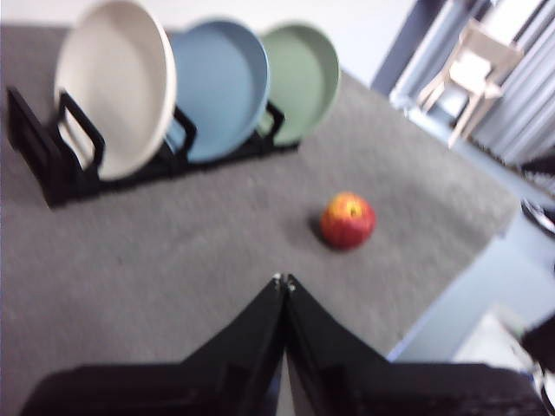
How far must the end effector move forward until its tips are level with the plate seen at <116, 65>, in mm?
383 millimetres

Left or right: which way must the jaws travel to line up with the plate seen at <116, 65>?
left

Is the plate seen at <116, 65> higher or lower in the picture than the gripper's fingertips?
higher

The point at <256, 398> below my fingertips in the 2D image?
yes

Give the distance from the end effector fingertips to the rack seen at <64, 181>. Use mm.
389 millimetres

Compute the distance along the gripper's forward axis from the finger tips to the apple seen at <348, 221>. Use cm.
36.4 centimetres

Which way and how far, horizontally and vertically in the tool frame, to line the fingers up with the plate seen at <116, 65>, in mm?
195 millimetres left / 66 millimetres up

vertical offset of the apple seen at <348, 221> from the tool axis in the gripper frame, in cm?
12.2 centimetres down

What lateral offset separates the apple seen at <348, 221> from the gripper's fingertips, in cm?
8.2 centimetres right

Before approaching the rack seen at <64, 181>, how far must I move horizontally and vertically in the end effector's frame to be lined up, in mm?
237 millimetres left / 51 millimetres down

